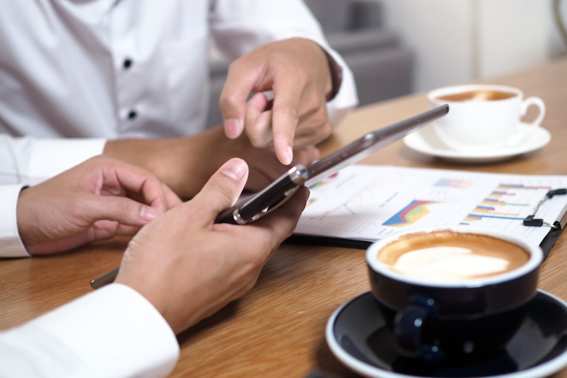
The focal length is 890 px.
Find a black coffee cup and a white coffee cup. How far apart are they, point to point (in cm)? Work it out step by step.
Black coffee cup: pixel (452, 290), depth ≈ 52.2 cm
White coffee cup: pixel (483, 116), depth ≈ 90.0 cm
Offset in the image plane ≈ 16.8 cm
Depth offset = 90.0 - 52.2 = 37.8 cm
Straight-line distance = sqrt(offset in the image plane^2 + depth offset^2) = sqrt(16.8^2 + 37.8^2) = 41.4 cm
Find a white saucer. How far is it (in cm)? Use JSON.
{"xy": [503, 153], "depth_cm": 88.9}
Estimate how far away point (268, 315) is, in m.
0.633
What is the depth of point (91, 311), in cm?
57.4
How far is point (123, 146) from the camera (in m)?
0.956
